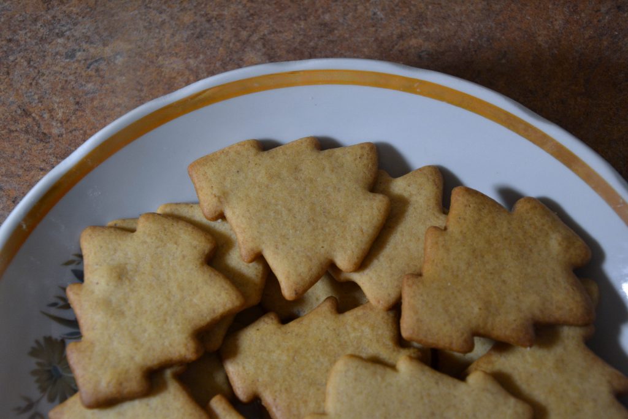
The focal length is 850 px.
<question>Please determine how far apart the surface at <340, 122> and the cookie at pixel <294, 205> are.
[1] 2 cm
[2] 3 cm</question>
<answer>[2]</answer>
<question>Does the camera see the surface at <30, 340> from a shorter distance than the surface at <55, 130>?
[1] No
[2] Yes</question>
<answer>[2]</answer>
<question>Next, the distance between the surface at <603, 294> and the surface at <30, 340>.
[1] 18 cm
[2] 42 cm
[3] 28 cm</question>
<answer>[1]</answer>
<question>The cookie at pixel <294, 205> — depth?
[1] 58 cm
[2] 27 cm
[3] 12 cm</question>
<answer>[2]</answer>
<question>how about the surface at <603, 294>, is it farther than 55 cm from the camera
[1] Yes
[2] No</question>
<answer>[2]</answer>
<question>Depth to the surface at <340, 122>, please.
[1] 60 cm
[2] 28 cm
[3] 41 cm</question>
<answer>[2]</answer>
